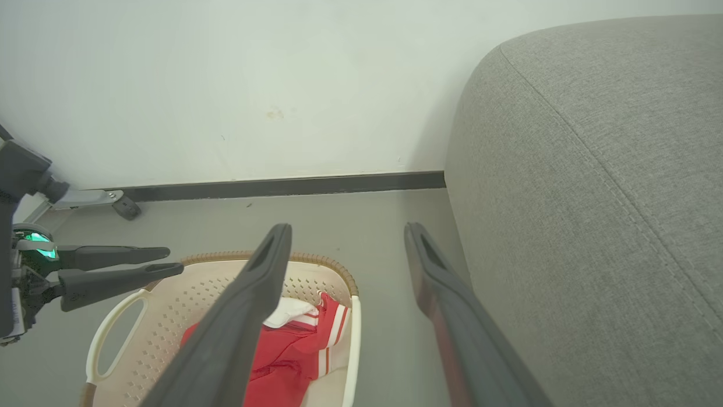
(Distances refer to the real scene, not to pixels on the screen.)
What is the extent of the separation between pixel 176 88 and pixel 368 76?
1.170 feet

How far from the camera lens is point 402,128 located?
1.814 ft

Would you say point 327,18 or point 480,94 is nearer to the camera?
point 480,94

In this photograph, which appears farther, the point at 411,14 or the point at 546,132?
the point at 411,14

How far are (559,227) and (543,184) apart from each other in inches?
1.55

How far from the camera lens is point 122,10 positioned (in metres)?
0.44

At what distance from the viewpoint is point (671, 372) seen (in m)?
0.12

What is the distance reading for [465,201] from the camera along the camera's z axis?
1.256 feet

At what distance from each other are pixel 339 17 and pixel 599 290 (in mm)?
459

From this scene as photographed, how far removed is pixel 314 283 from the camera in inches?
15.59

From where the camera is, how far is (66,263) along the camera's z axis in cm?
21.6

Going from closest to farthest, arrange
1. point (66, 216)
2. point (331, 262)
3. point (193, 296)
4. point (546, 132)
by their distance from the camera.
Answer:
1. point (546, 132)
2. point (331, 262)
3. point (193, 296)
4. point (66, 216)

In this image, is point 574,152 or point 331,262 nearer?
point 574,152

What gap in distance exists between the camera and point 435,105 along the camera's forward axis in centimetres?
51.5

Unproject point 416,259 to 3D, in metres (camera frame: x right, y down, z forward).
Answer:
(0.018, 0.018, 0.089)

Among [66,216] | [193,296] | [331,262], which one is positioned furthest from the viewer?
[66,216]

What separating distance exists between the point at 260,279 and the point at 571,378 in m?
0.20

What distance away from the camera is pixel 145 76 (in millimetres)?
516

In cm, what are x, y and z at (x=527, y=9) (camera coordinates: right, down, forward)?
(23.0, -26.9, 40.1)

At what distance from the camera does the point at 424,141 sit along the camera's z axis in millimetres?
569

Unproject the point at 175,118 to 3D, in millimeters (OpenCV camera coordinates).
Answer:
(-373, -171, 574)

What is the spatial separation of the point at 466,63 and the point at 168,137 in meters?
0.60

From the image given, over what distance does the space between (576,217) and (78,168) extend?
3.253 feet
